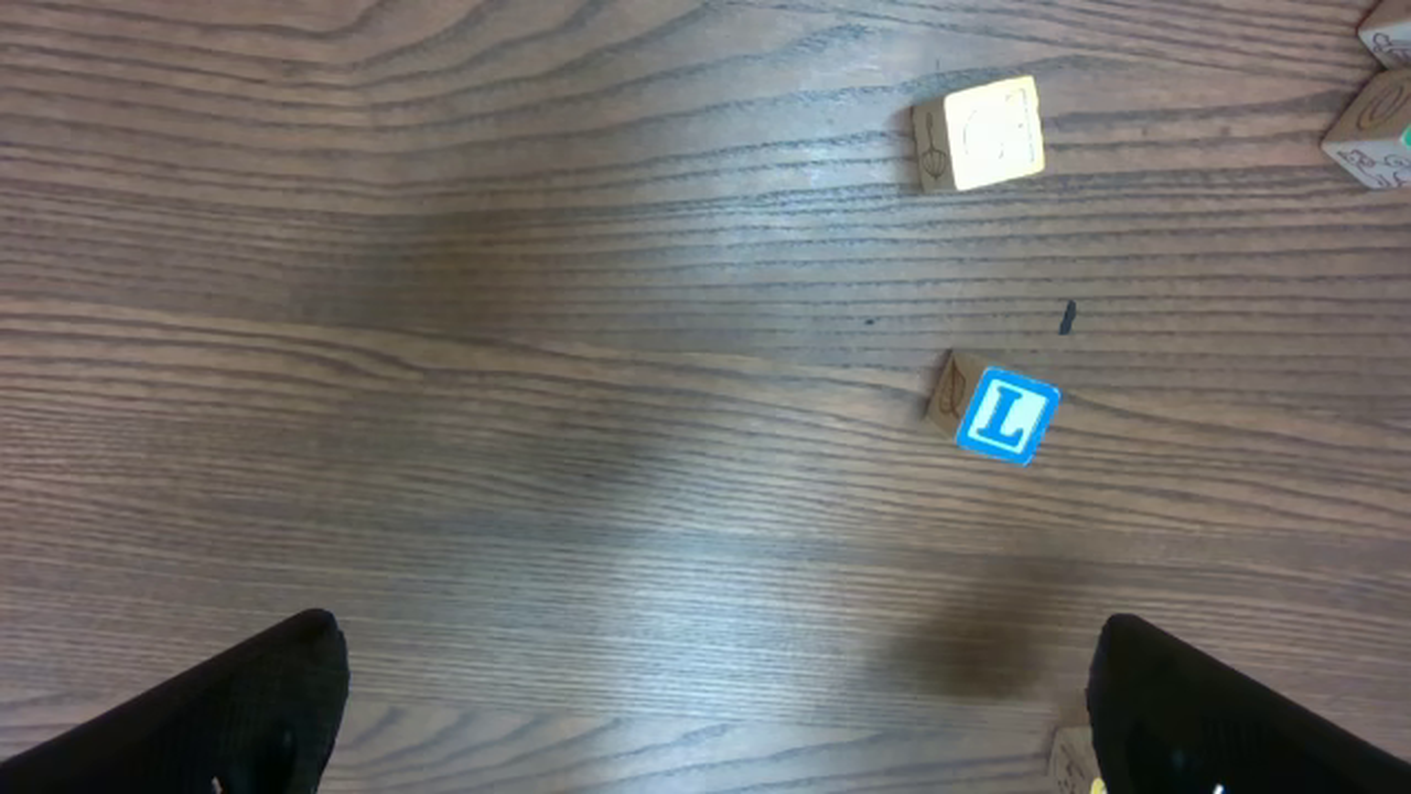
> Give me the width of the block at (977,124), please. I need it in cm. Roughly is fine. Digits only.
4
